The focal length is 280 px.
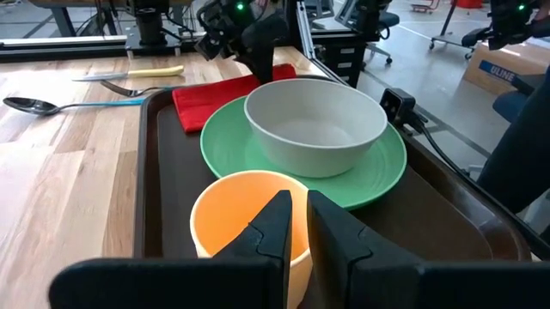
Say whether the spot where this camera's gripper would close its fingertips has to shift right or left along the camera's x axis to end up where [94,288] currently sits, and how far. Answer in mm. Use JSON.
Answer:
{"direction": "left", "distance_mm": 33}

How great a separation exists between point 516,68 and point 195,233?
339.9cm

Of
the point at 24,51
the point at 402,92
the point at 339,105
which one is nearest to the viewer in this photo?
the point at 339,105

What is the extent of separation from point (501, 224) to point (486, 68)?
3.321 m

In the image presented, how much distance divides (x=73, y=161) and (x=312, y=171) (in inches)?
12.17

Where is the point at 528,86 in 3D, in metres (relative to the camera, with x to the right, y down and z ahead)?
(1.144, -0.320, 1.249)

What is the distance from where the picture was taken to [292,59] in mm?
706

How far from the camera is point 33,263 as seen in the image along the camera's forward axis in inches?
9.78

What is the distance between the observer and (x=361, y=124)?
375mm

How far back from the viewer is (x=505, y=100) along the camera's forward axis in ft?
4.401

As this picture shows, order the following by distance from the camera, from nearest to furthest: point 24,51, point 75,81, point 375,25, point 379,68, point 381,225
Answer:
point 381,225 → point 75,81 → point 24,51 → point 375,25 → point 379,68

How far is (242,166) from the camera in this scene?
353 millimetres

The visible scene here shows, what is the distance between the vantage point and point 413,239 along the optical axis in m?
0.284

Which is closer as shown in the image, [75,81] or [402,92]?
[402,92]

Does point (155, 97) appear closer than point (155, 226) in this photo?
No

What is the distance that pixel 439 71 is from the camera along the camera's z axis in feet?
10.715

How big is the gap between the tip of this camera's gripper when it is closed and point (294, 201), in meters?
0.105

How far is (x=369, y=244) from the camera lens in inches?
2.55

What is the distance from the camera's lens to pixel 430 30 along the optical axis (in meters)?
4.218

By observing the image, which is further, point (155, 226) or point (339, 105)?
point (339, 105)

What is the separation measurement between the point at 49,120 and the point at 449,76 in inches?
143.72

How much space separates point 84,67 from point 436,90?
305.7 centimetres

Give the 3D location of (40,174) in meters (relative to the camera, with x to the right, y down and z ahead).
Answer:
(-0.290, 0.022, 0.338)

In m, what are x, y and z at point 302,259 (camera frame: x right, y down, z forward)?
(0.015, 0.061, 0.163)

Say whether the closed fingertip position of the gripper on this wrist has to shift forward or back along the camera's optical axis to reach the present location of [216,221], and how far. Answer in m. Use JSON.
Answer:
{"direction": "forward", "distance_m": 0.100}

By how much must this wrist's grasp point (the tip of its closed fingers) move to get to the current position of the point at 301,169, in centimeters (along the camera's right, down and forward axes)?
(1.8, -0.5, 20.7)

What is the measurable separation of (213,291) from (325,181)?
307 mm
